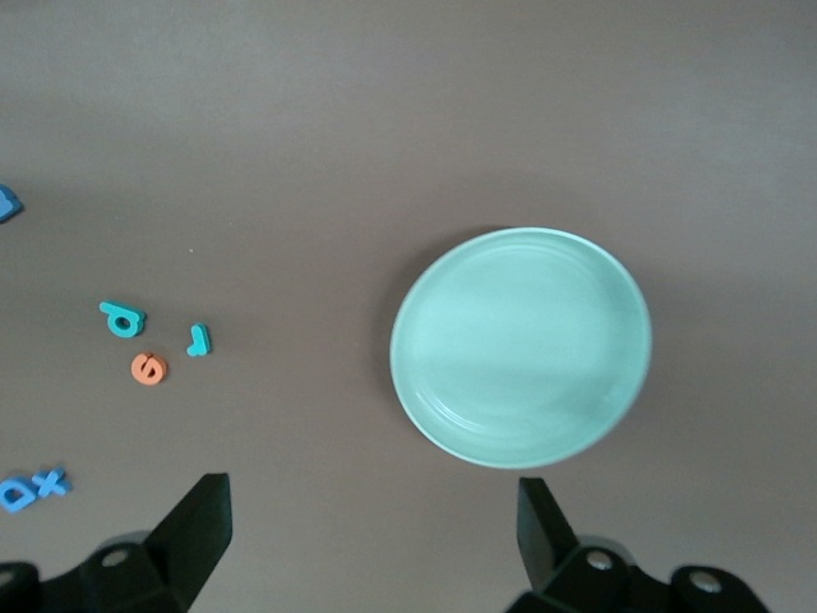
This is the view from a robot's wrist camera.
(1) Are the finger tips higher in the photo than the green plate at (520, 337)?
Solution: No.
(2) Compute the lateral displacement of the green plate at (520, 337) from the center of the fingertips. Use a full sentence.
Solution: The arm's lateral step to align the jaws with the green plate is 10.0 cm to the right.
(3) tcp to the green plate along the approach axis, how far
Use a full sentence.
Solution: To be level with the green plate, the gripper must still advance 23.4 cm.
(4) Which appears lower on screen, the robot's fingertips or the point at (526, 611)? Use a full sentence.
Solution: The point at (526, 611) is lower in the image.
